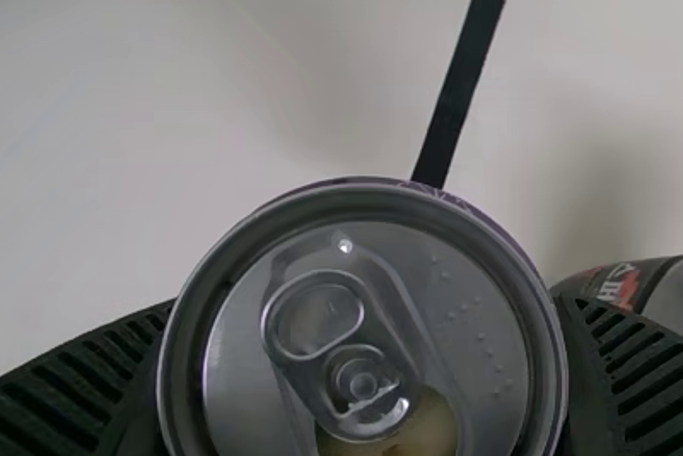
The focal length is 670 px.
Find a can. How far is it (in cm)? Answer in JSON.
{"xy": [364, 368], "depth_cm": 8.7}
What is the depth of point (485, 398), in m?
0.09
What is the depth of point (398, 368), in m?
0.09
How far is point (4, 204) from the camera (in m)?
0.33
